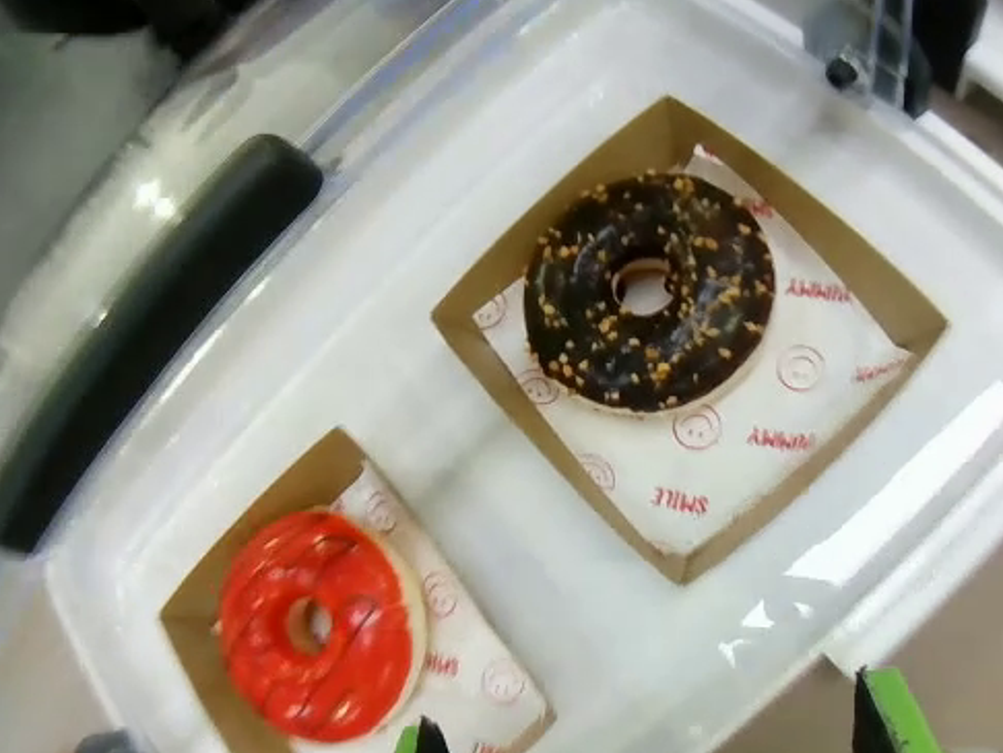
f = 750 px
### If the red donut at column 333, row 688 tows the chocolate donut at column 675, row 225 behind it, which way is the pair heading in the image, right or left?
left

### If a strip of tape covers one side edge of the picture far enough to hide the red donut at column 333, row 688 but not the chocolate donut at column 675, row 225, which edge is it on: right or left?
left

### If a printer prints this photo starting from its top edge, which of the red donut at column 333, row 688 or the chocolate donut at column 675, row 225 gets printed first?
the chocolate donut

